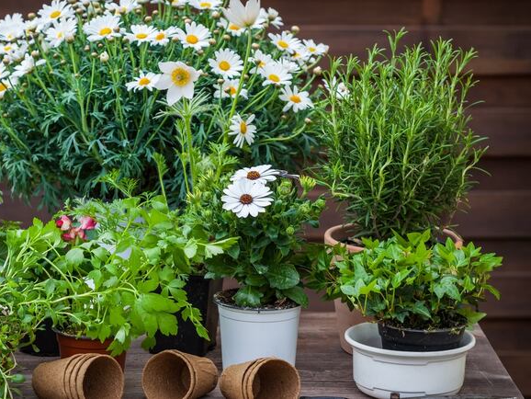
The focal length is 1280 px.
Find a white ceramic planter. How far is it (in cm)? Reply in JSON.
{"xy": [257, 333], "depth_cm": 180.5}
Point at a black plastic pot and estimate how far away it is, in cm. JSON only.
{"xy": [420, 338], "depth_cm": 174.0}
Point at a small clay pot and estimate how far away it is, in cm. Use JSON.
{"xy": [84, 347], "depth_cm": 177.6}
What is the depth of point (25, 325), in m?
1.68
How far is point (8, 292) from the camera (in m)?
1.69
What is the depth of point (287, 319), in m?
1.81
